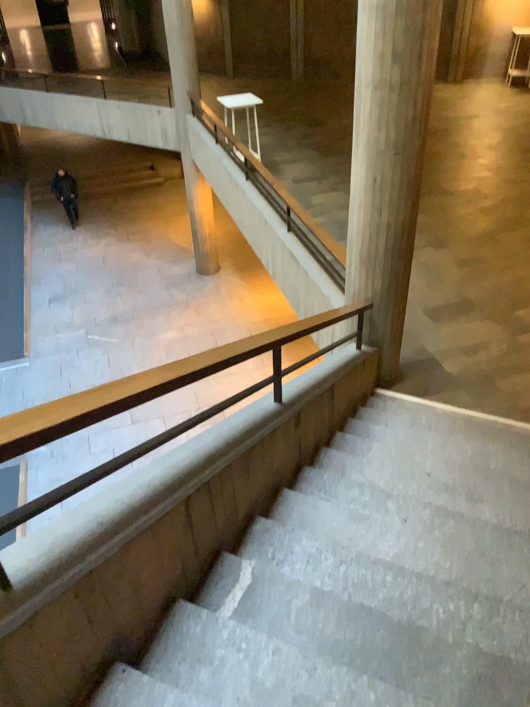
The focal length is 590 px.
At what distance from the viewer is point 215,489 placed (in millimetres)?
2328

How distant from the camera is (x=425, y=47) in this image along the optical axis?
3.77 m

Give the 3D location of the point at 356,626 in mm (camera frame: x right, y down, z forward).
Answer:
(331, 1009, 2104)

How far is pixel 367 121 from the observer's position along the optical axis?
409cm

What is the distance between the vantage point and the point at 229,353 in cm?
237

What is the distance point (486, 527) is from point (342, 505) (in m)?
0.74

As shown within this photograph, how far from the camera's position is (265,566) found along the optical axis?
2387 mm

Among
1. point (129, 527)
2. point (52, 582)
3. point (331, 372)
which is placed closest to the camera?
point (52, 582)

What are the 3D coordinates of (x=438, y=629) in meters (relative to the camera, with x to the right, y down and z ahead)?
(0.65, 1.05, 2.17)

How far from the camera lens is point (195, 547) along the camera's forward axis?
2.23m

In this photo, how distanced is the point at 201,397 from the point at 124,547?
2.22ft

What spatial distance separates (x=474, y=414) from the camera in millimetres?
4793

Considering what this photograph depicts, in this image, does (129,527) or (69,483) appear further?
(129,527)

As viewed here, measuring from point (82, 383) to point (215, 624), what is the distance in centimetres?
97

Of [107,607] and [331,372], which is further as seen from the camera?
[331,372]

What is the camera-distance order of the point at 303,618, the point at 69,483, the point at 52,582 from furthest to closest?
1. the point at 303,618
2. the point at 69,483
3. the point at 52,582

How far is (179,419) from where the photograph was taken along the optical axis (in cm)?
212

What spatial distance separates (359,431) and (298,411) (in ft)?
3.62

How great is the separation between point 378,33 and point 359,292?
187 cm

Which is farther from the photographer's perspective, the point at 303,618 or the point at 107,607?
the point at 303,618

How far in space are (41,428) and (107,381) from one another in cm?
33

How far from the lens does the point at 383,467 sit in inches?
140

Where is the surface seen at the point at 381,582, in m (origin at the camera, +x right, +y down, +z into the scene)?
(0.48, 0.97, 2.39)
